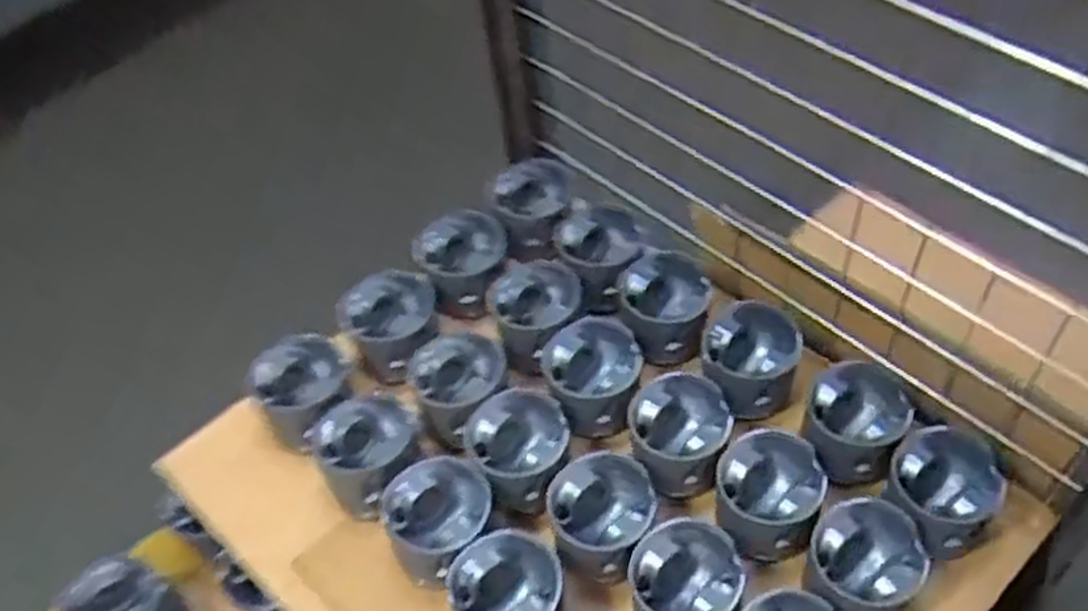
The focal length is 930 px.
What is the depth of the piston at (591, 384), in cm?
87.9
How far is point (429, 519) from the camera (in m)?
0.763
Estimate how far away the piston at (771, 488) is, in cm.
79.7
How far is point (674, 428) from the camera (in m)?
0.806
